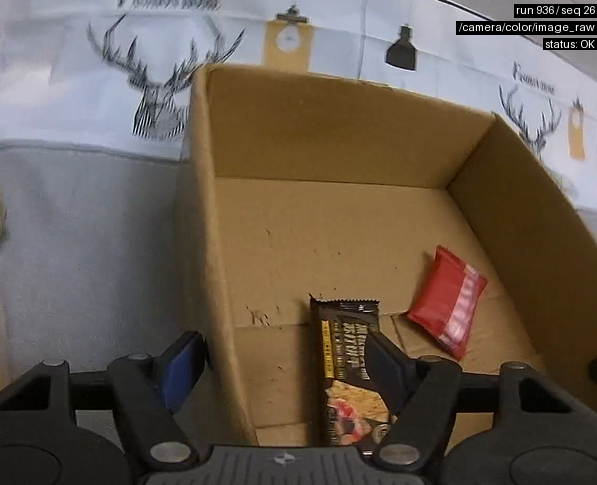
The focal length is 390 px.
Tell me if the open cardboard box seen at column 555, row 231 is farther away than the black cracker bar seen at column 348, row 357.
Yes
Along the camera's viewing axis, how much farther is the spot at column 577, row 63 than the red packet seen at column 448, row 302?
Approximately 11.8 inches
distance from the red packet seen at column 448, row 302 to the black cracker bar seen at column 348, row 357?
Approximately 4.2 inches
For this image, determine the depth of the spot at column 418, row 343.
Approximately 10.6 inches
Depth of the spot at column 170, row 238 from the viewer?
Approximately 11.5 inches
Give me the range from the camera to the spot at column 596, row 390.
Approximately 9.1 inches
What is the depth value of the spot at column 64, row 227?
Approximately 10.4 inches
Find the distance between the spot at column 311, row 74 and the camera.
Approximately 10.0 inches
